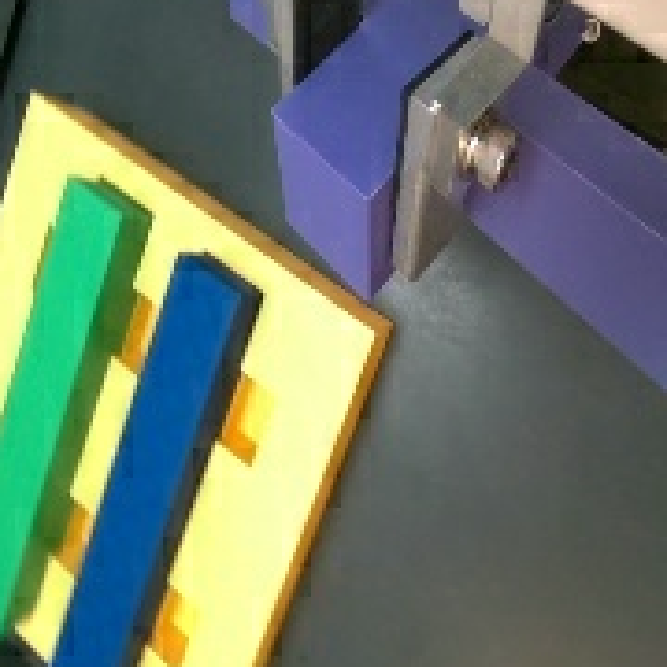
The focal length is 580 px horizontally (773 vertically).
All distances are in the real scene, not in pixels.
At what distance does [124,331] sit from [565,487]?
255 millimetres

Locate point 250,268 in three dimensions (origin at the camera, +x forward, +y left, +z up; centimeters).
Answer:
(30.5, 4.4, 2.6)

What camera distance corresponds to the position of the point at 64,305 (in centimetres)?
30.5

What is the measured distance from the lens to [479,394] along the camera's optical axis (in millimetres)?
329

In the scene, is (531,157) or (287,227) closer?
(531,157)

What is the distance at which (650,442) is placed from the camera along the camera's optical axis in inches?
12.07

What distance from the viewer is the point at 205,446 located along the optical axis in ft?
1.009

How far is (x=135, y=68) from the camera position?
37.6cm

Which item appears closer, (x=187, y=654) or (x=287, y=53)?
(x=287, y=53)

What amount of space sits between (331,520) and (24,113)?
11.84 inches

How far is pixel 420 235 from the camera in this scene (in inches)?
5.48

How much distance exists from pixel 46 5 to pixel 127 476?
10.27 inches

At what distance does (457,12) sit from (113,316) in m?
0.231

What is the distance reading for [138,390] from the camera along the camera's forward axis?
29.6 centimetres

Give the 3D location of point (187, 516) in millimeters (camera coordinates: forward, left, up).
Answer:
(321, 80, -76)

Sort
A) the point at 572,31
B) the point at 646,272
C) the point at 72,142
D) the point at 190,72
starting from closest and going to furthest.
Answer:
1. the point at 646,272
2. the point at 572,31
3. the point at 72,142
4. the point at 190,72

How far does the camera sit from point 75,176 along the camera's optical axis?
304mm

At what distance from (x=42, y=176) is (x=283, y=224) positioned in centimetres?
14.3

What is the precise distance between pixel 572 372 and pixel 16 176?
13.04 inches

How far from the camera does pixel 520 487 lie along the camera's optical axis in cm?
32.6

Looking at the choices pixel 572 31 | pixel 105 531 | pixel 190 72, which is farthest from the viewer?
pixel 190 72

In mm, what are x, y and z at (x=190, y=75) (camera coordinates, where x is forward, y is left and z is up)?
(365, 91, 124)
